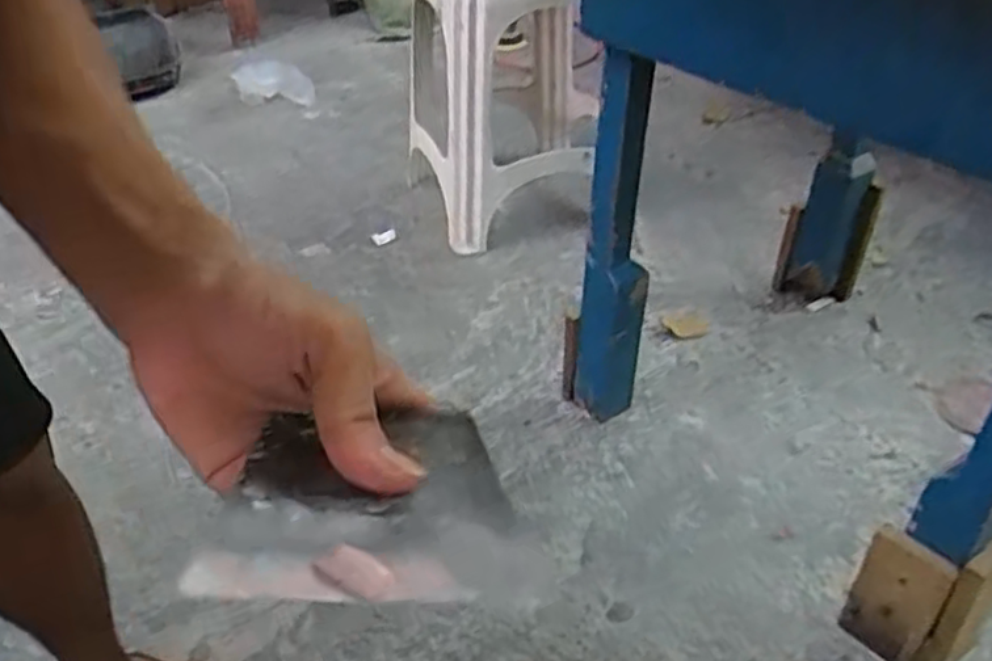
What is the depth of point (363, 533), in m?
0.277
